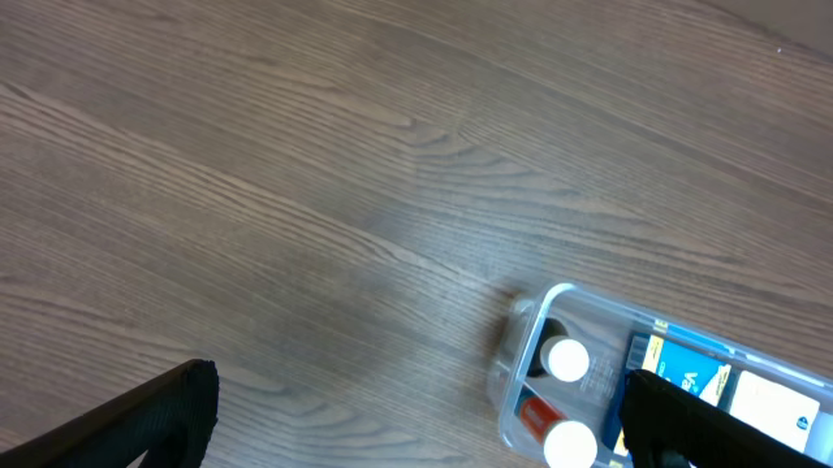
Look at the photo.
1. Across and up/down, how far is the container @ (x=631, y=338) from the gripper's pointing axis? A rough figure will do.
You'd move 21 cm right and 21 cm down.
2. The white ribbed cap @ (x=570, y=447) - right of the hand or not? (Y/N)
Y
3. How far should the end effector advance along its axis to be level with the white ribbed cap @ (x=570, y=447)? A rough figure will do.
Roughly 11 cm ahead of the tips.
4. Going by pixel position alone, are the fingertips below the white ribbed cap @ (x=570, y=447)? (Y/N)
N.
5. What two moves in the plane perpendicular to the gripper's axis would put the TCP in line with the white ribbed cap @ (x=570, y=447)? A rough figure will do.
Shift 10 cm right and 17 cm down.
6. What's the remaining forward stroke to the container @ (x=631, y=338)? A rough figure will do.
Close to 26 cm.
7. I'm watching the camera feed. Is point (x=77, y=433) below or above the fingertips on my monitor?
In the picture, point (x=77, y=433) is below the fingertips.
